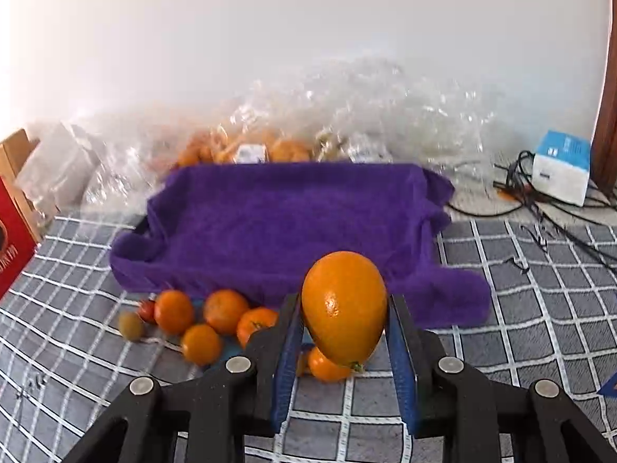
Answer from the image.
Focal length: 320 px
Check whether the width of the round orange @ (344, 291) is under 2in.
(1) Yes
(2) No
1
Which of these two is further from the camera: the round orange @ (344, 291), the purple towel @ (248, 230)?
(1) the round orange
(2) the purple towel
2
